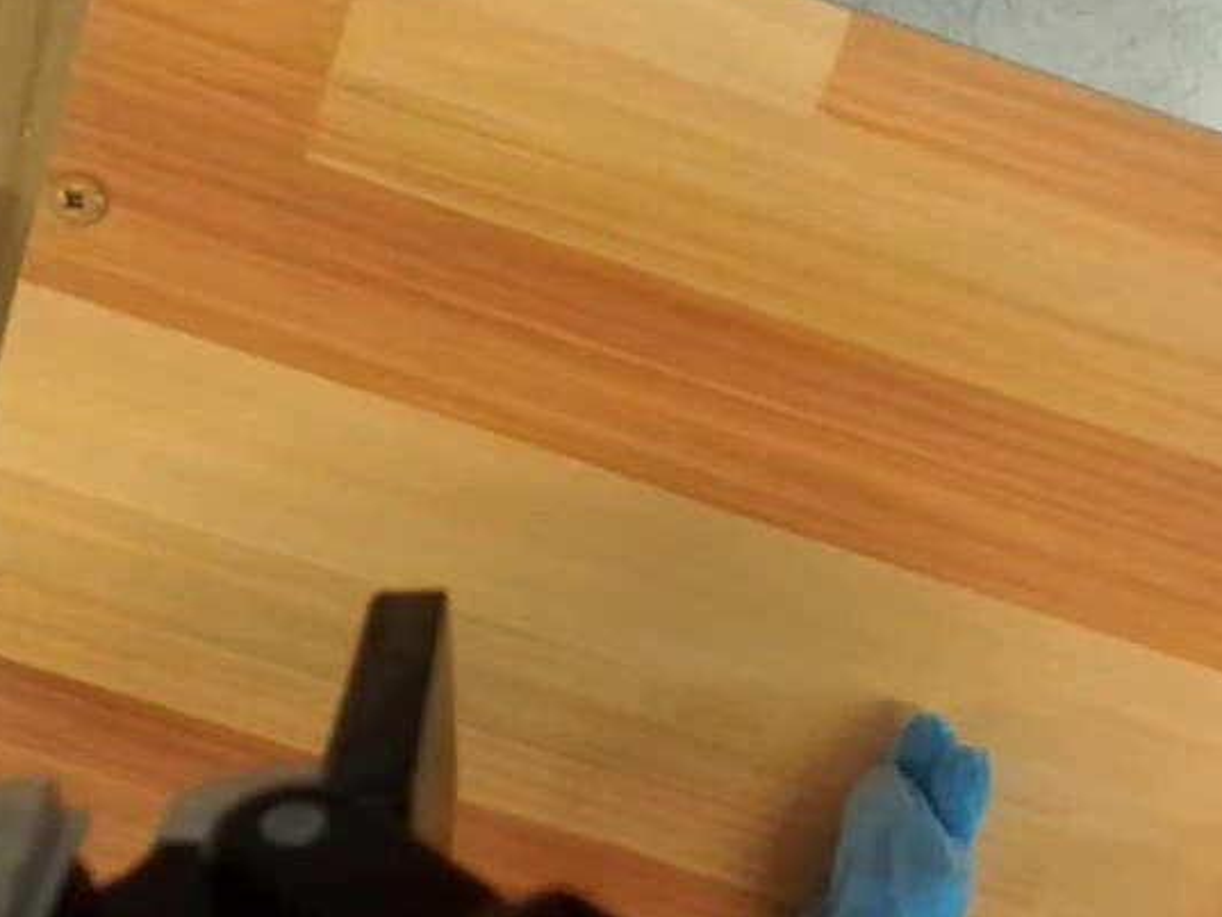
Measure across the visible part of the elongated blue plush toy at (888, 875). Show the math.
Actual size ≈ 2.2 cm
Opposite edges: (833, 867), (971, 889)
Apparent size = √((971 − 833)² + (889 − 867)²) = 140 px
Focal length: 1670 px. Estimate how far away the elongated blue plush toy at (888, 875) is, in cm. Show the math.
Depth = focal length × actual size / apparent size = 1670 × 2.2 / 140 = 26.2 cm
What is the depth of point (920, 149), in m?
0.250
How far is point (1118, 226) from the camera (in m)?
0.253
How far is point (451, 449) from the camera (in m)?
0.264
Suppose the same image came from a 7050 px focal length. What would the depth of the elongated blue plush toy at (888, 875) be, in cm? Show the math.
Depth = focal length × actual size / apparent size = 7050 × 2.2 / 140 = 110.8 cm
